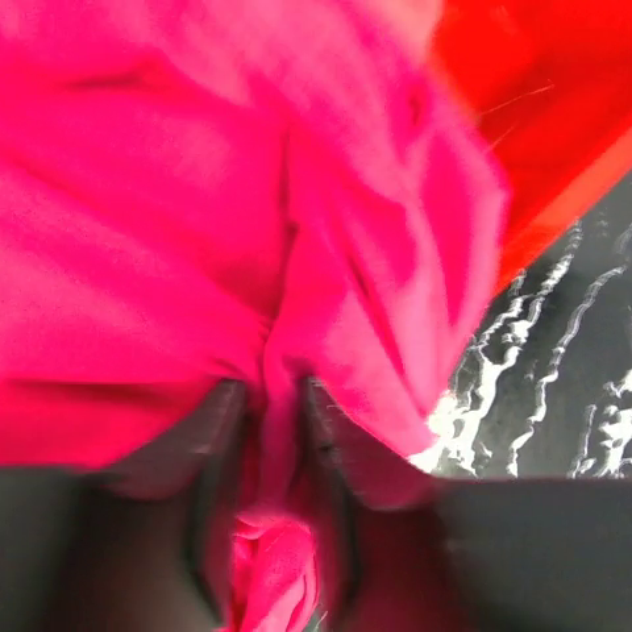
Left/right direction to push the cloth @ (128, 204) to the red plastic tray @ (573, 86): right.
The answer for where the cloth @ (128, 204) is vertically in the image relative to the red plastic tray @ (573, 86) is down.
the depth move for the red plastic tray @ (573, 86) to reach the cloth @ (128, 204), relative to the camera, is closer
